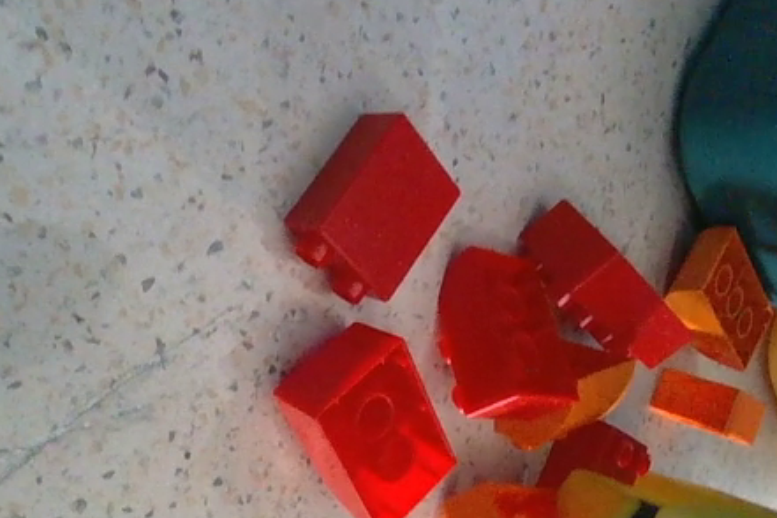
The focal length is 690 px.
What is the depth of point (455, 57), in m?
0.199
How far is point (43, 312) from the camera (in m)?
0.146
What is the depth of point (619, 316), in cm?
21.8
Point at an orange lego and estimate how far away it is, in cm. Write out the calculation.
Position in the image: (716, 295)
Edges: (696, 350), (748, 255)
Apparent size = √((748 - 696)² + (350 - 255)²) = 108 px
True size ≈ 4.5 cm
Distance from the camera = focal length · true size / apparent size = 690 · 4.5 / 108 = 28.8 cm
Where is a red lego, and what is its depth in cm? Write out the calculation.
Position in the image: (379, 198)
Edges: (326, 273), (424, 141)
Apparent size = √((424 - 326)² + (273 - 141)²) = 164 px
True size ≈ 4.2 cm
Distance from the camera = focal length · true size / apparent size = 690 · 4.2 / 164 = 17.7 cm
